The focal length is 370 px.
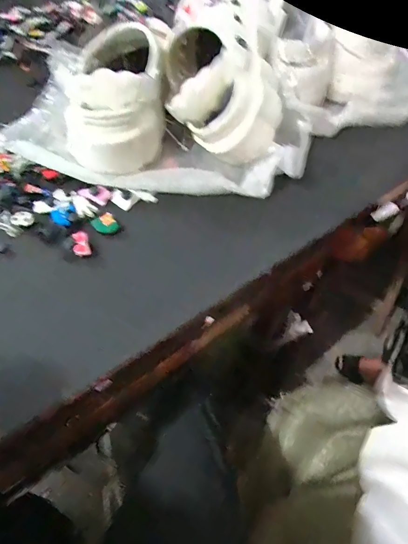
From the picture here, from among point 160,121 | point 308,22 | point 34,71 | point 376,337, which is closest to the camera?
point 160,121

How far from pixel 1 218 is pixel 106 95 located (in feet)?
0.551

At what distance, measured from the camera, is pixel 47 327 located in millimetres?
390

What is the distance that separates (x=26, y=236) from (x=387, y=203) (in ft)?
1.357

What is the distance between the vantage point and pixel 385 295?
1.085 meters

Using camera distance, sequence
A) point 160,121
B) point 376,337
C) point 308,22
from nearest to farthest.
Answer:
point 160,121, point 308,22, point 376,337

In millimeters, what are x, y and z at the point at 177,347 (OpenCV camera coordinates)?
(-25, 73, 358)

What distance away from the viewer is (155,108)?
0.398 m

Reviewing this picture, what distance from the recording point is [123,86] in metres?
0.371

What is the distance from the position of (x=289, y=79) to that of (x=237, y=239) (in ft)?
0.683

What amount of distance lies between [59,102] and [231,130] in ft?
0.704

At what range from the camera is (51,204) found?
0.396m

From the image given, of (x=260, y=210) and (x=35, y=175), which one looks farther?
(x=260, y=210)

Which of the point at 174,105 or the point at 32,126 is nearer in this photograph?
the point at 174,105

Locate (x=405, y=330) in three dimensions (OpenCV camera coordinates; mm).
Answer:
(543, 157, 999)

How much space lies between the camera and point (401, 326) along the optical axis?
1.019 meters

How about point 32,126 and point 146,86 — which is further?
point 32,126

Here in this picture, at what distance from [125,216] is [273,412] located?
0.497m

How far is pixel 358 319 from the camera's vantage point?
3.696ft

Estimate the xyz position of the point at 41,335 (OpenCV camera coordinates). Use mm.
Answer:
(-171, 66, 388)

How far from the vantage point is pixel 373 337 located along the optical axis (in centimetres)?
113.5

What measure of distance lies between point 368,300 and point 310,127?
770 mm

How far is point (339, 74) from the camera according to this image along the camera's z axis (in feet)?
1.577
